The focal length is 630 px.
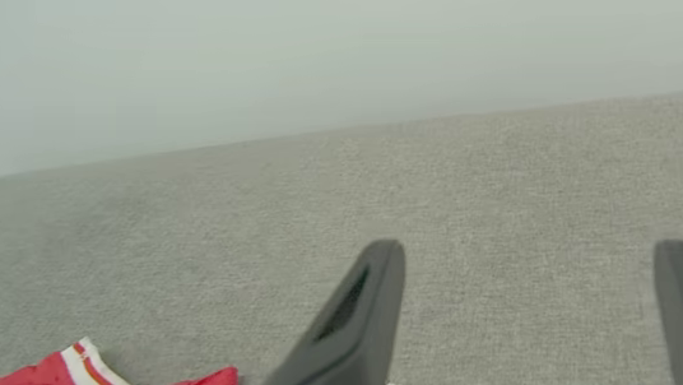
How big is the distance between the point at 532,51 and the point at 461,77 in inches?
3.15

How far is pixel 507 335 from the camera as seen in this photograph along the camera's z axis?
278 mm

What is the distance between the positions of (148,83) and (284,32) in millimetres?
190

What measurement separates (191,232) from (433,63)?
326 millimetres

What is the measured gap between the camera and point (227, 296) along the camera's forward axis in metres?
0.38

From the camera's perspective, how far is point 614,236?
1.003 feet

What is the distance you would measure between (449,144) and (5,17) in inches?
23.09

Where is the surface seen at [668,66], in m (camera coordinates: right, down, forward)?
(0.322, -0.130, 0.574)

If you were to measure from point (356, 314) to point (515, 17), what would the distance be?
1.880 ft

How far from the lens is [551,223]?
0.33 meters

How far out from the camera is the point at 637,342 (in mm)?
249

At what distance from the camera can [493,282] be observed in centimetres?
31.0

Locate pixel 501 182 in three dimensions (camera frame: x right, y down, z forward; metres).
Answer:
(0.098, -0.007, 0.382)

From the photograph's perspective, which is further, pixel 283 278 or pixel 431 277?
pixel 283 278

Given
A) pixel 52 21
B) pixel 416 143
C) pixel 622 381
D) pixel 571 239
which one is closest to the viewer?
pixel 622 381

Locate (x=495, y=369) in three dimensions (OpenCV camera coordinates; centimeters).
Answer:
(6.6, 7.8, 26.7)

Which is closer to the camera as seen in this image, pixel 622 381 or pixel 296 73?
pixel 622 381

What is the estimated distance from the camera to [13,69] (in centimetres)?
85.4

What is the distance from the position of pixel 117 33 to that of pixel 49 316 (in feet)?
1.42

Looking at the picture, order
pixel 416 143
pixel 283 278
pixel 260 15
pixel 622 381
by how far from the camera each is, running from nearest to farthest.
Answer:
1. pixel 622 381
2. pixel 283 278
3. pixel 416 143
4. pixel 260 15

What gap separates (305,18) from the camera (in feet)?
2.24

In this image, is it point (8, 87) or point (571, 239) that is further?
point (8, 87)

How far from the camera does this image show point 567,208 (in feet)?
1.11
